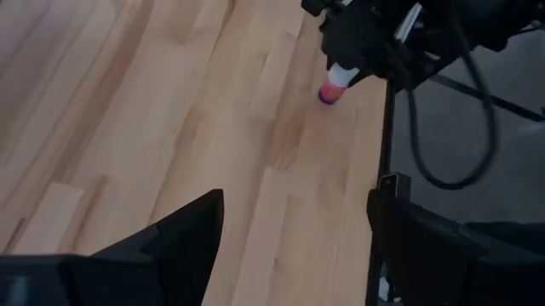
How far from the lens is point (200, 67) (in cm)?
46.1

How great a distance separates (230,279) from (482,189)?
174.2 centimetres

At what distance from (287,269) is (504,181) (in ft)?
6.033

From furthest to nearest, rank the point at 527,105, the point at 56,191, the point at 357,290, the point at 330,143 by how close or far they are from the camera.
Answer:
1. the point at 527,105
2. the point at 330,143
3. the point at 357,290
4. the point at 56,191

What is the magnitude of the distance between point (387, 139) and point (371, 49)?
247 mm

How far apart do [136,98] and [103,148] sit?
90 mm

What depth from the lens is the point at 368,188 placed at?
47.1 cm

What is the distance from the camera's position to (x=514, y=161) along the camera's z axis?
66.99 inches

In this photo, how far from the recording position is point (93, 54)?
0.424 meters

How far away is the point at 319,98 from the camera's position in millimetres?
497

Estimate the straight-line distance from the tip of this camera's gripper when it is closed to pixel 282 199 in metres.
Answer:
0.324

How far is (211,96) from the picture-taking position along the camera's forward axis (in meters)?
0.451

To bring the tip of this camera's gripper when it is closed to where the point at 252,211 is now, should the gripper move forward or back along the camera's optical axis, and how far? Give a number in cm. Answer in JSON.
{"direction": "forward", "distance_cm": 30.4}

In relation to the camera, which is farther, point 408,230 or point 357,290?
point 357,290

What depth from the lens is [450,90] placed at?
174.7 centimetres

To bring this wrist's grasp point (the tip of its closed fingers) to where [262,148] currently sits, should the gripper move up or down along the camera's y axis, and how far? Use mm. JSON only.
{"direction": "up", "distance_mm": 31}

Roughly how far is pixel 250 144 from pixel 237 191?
78mm

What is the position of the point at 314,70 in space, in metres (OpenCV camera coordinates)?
(0.075, -0.159, 0.514)

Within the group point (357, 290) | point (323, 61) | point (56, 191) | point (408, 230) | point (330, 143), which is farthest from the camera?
point (323, 61)

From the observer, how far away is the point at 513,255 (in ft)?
0.197

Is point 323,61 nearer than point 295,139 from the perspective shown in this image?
No

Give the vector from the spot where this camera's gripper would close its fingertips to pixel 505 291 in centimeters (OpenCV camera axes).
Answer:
(3.3, 0.6, -5.8)

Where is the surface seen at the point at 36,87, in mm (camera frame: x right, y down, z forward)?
(-341, -97, 390)

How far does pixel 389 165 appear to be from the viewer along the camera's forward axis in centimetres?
48.7

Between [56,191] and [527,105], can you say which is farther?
[527,105]

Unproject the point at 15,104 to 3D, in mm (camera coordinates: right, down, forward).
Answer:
(-357, -70, 377)

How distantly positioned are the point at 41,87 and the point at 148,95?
14.4 centimetres
